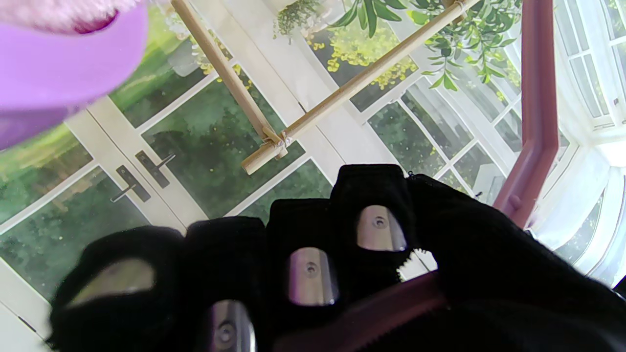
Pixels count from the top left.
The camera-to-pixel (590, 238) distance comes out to 598 millimeters.
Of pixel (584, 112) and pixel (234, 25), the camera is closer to pixel (234, 25).
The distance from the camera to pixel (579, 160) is 608 millimeters.
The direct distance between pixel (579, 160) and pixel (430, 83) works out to 405 millimeters.
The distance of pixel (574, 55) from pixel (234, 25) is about 780 millimeters.
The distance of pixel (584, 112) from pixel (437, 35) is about 412 millimeters.
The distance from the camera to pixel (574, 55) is 620 millimeters.
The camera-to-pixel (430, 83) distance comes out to 565 millimeters.
